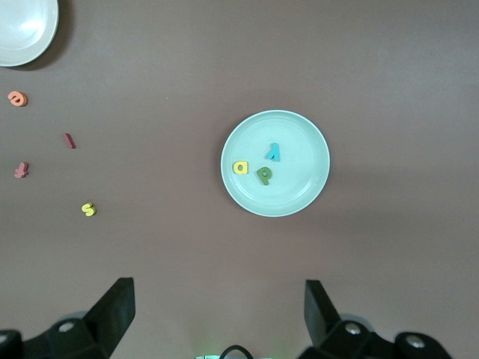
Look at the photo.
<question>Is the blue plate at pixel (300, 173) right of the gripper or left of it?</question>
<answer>right</answer>
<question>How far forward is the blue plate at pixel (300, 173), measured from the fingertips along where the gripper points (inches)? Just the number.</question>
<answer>15.5</answer>
